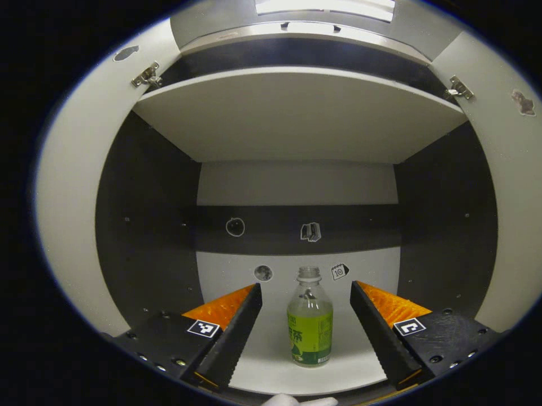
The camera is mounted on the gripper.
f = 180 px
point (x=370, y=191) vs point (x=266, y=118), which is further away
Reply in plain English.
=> Point (x=370, y=191) sits farther back.
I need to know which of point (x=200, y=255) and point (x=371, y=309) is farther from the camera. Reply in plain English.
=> I think point (x=200, y=255).
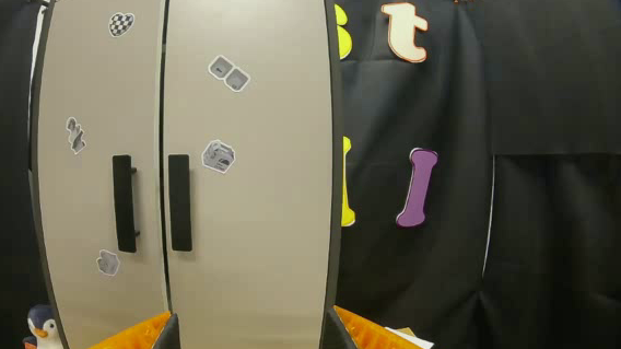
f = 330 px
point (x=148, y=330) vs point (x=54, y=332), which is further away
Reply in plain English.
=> Point (x=54, y=332) sits farther back.
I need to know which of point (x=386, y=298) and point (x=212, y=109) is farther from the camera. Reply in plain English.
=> I think point (x=386, y=298).
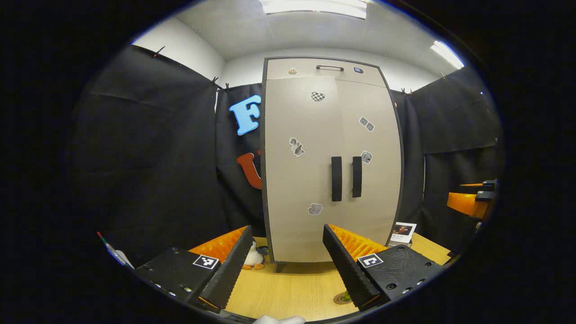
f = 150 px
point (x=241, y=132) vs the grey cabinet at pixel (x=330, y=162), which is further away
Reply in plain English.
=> Point (x=241, y=132) sits farther back.
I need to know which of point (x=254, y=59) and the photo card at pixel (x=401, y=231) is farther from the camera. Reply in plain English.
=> I think point (x=254, y=59).
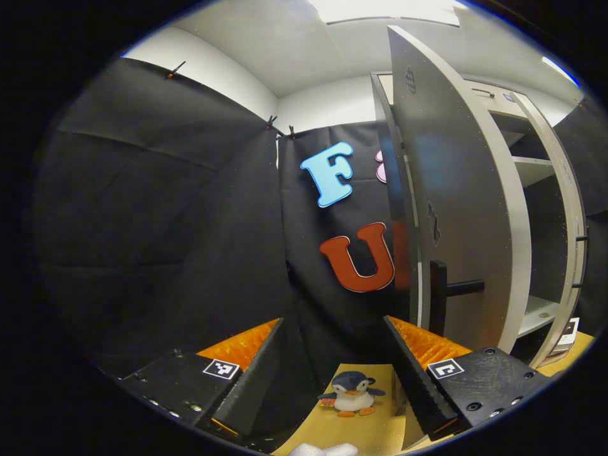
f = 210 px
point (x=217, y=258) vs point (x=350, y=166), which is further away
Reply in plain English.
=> Point (x=350, y=166) sits farther back.
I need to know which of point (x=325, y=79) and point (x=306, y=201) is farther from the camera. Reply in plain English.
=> I think point (x=325, y=79).
